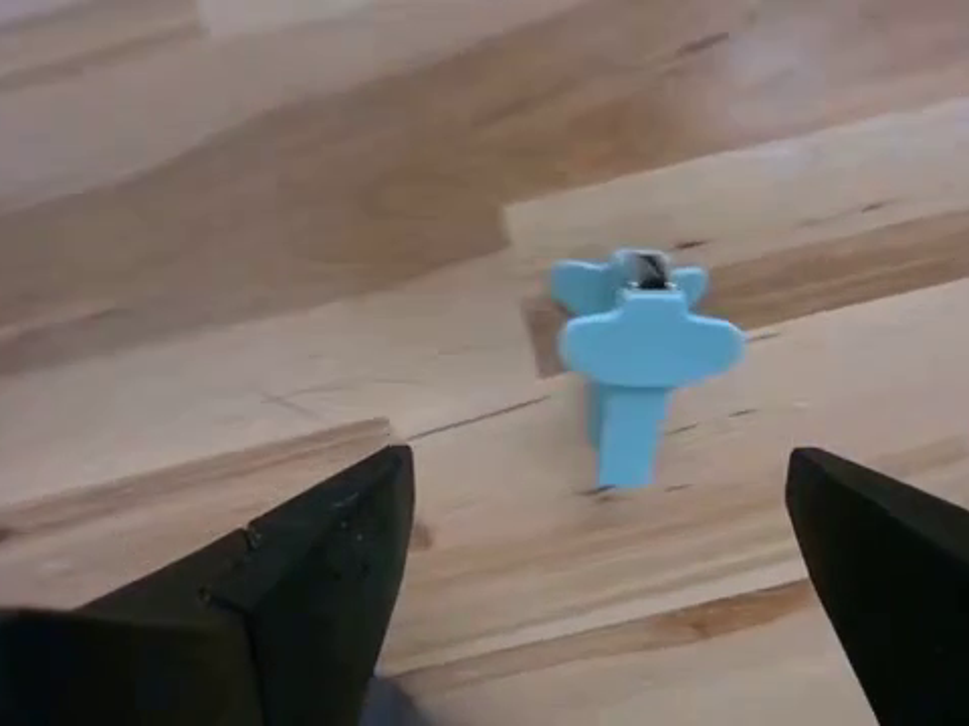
Along the gripper frame's vertical axis, how far is the small blue stapler remover from where the gripper points in inches? Go 0.4 inches up.
Along the approach vector, what's the offset from the TCP to the small blue stapler remover in inches? Estimated 1.2 inches.
distance left right from fingers to the small blue stapler remover in inches? 0.4 inches to the right, approximately.
